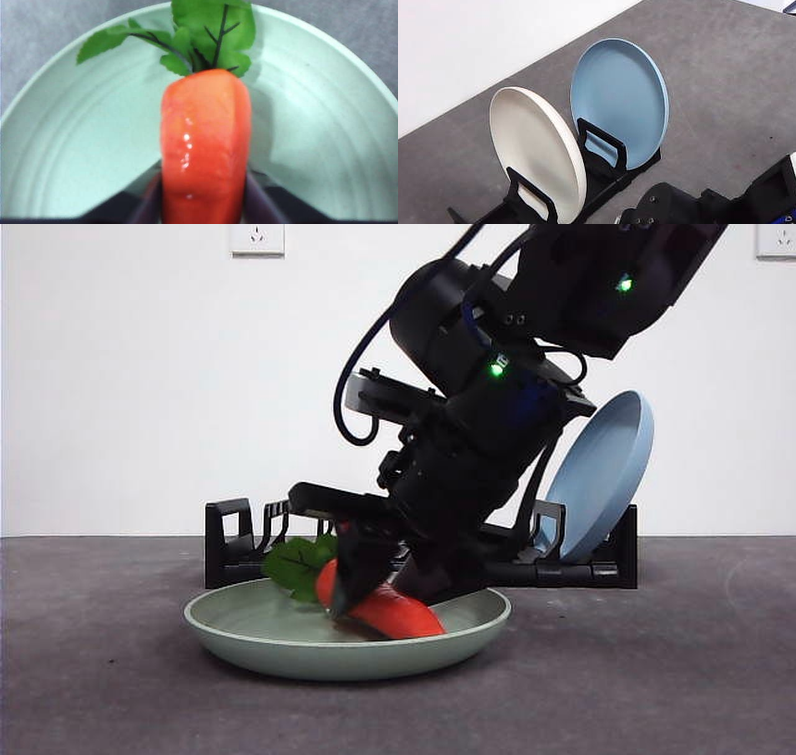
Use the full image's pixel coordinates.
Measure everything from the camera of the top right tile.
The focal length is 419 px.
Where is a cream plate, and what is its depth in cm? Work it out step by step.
Pixel: (539, 153)
Edges: (505, 87), (573, 221)
Span in pixels = sqrt((573 - 505)^2 + (221 - 87)^2) = 150 px
Physical span: about 19.5 cm
Depth = focal length * physical span / span in pixels = 419 * 19.5 / 150 = 54.5 cm
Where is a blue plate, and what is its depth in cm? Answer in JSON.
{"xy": [621, 99], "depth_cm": 65.1}
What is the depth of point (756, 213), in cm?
36.9
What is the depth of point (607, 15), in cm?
105.2
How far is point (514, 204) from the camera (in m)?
0.635
